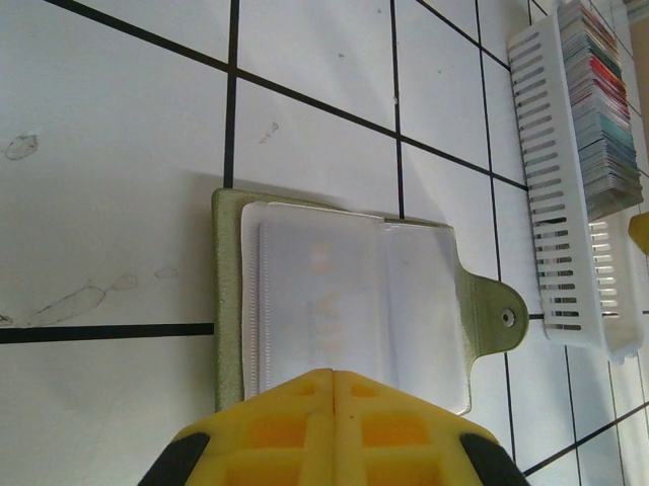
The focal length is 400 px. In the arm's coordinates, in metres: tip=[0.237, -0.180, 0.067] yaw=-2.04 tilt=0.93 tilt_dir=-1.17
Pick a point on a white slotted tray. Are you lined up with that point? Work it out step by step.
White slotted tray: at (584, 265)
Spot straight below the gripper: (229, 373)
Offset right in the image ≈ 0.243 m
Offset up in the image ≈ 0.056 m
Image right, in the arm's axes = (cos(yaw), sin(yaw)) = (cos(-2.04), sin(-2.04)) = (-0.452, -0.892)
Image up, in the arm's axes = (-sin(yaw), cos(yaw)) = (0.892, -0.452)
Move = offset right · image right + offset up · image up = 0.243 · (-0.452, -0.892) + 0.056 · (0.892, -0.452) = (-0.060, -0.242) m
Goal = tip + move = (0.237, -0.180) + (-0.060, -0.242) = (0.177, -0.422) m
Length of the move = √((-0.060)² + (-0.242)²) = 0.249 m
Lined up (within 0.02 m)? 0.249 ≥ 0.02, so no
